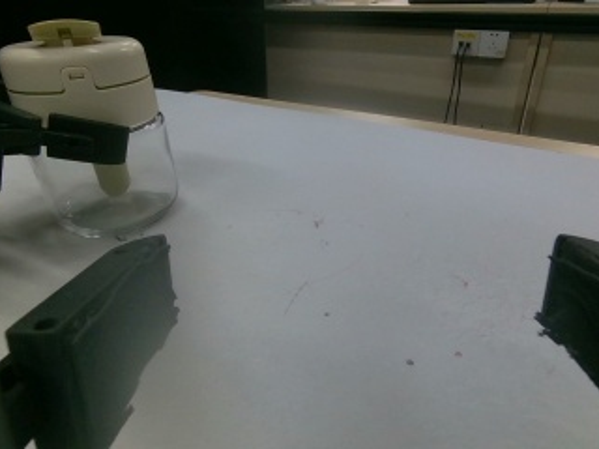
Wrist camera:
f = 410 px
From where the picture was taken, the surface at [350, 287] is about 8.5 in away.
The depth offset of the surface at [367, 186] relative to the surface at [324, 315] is 4.8 in.
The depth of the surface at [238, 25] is 51.0 in.
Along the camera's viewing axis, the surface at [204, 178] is 13.7 in out.
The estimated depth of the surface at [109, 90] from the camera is 9.3 in.
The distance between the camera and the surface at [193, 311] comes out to 8.1 in.
